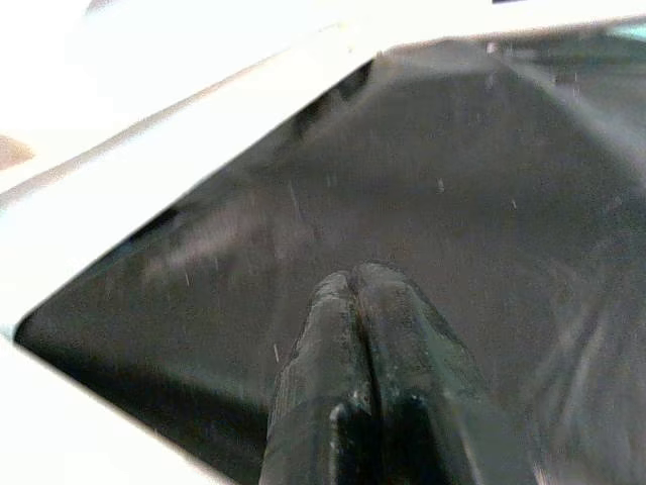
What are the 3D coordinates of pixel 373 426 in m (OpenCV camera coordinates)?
(0.007, 0.027, 0.059)

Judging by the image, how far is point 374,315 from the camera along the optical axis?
0.069 m

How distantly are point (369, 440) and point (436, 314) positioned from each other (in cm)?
2.5

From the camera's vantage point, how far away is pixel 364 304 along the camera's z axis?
7.3 cm

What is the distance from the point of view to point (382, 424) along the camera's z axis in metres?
0.059

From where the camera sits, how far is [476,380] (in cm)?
6.1

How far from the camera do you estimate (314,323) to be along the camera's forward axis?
0.237 feet

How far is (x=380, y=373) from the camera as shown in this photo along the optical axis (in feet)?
0.201

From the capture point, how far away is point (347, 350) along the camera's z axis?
6.4 centimetres

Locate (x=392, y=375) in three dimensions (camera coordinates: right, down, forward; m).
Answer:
(0.010, 0.020, 0.059)

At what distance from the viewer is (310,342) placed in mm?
68

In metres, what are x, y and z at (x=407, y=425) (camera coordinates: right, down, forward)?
(0.011, 0.026, 0.055)

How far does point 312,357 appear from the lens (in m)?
0.064
